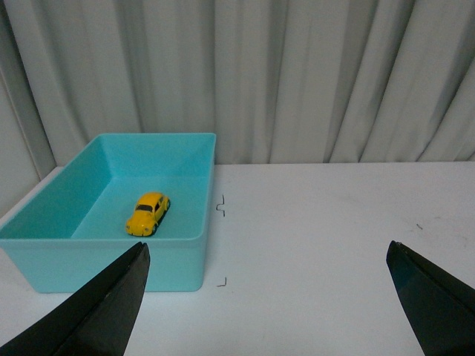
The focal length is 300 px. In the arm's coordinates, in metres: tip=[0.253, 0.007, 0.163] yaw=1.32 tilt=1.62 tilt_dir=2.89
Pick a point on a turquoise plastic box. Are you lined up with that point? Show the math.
Turquoise plastic box: pixel (179, 259)
Going straight down, the gripper lands: below the image
Offset right in the image ≈ -0.071 m
Offset up in the image ≈ 0.180 m
Image right, in the arm's axes = (cos(yaw), sin(yaw)) = (cos(1.32), sin(1.32)) = (0.248, 0.969)
Image up, in the arm's axes = (-sin(yaw), cos(yaw)) = (-0.969, 0.248)
Move = offset right × image right + offset up × image up = -0.071 × (0.248, 0.969) + 0.180 × (-0.969, 0.248) = (-0.192, -0.024) m
New position = tip + move = (0.253, 0.007) + (-0.192, -0.024) = (0.061, -0.017) m
Length of the move = √((-0.192)² + (-0.024)²) = 0.193 m
Lined up (within 0.02 m)? 0.193 ≥ 0.02, so no
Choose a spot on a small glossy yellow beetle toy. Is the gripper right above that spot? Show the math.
Small glossy yellow beetle toy: pixel (147, 212)
Going straight down, the gripper lands: below the image
Offset right in the image ≈ -0.143 m
Offset up in the image ≈ 0.303 m
Image right, in the arm's axes = (cos(yaw), sin(yaw)) = (cos(1.32), sin(1.32)) = (0.248, 0.969)
Image up, in the arm's axes = (-sin(yaw), cos(yaw)) = (-0.969, 0.248)
Move = offset right × image right + offset up × image up = -0.143 × (0.248, 0.969) + 0.303 × (-0.969, 0.248) = (-0.329, -0.063) m
New position = tip + move = (0.253, 0.007) + (-0.329, -0.063) = (-0.076, -0.056) m
Length of the move = √((-0.329)² + (-0.063)²) = 0.335 m
Lined up (within 0.02 m)? 0.335 ≥ 0.02, so no
